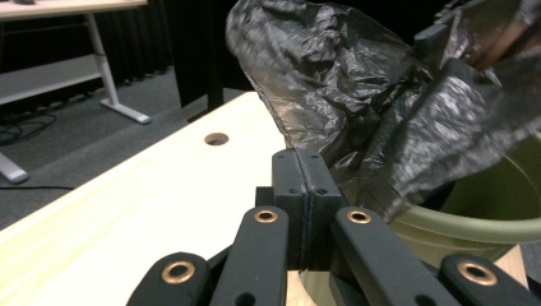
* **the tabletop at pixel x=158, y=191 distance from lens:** 43.3 centimeters
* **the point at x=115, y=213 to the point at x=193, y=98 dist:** 146.8 centimeters
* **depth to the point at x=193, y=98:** 176.9 centimeters
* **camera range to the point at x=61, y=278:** 31.3 centimeters
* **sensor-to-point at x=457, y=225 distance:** 15.0 centimeters
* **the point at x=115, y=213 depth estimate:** 39.4 centimeters
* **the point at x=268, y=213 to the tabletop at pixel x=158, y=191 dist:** 40.2 centimeters
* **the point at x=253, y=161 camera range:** 51.0 centimeters
